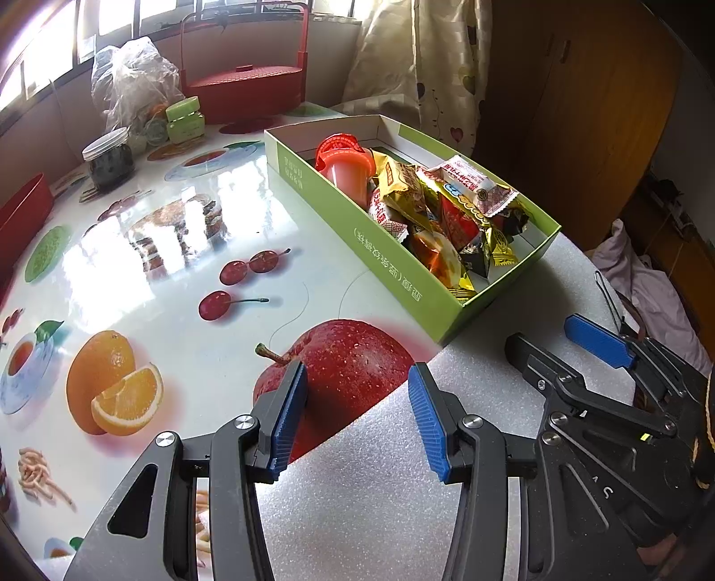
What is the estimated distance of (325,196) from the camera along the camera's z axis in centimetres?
17.7

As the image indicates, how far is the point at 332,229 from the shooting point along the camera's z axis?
0.192 meters

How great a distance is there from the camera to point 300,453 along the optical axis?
0.107 m

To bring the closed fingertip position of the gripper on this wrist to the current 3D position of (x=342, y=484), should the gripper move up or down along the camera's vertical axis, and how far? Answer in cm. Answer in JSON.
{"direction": "down", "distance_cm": 4.2}

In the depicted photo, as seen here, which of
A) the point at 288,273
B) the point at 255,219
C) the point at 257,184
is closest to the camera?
the point at 288,273

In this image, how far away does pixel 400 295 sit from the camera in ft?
0.508

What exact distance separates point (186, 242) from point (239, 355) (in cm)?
10.5

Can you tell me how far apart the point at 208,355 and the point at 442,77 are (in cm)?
73.4

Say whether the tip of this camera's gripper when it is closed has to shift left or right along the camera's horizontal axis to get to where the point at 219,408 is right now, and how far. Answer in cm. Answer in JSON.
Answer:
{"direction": "left", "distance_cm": 6.4}

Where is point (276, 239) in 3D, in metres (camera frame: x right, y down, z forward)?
(-0.054, -0.042, 0.181)

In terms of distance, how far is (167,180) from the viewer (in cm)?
22.4

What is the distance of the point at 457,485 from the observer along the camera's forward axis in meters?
0.097

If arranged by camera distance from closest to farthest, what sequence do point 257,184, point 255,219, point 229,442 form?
point 229,442, point 255,219, point 257,184

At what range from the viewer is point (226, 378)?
0.399 feet

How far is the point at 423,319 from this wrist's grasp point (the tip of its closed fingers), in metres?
0.047

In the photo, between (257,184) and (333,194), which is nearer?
(333,194)

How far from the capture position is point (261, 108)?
1.124ft

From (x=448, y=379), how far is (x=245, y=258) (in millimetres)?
141

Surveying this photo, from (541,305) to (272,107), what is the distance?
18.00 inches

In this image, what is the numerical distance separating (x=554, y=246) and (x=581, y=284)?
0.047 metres

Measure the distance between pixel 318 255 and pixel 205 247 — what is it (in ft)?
0.268

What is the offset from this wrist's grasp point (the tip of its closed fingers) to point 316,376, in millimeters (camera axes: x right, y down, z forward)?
(-19, 2, -1)

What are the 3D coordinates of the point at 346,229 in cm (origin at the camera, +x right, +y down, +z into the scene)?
(-0.6, -4.6, 17.4)

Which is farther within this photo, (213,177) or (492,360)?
(213,177)

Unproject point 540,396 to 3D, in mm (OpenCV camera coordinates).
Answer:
(109, 57, 127)

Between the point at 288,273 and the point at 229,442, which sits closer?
the point at 229,442

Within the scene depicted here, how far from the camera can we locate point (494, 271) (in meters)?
0.172
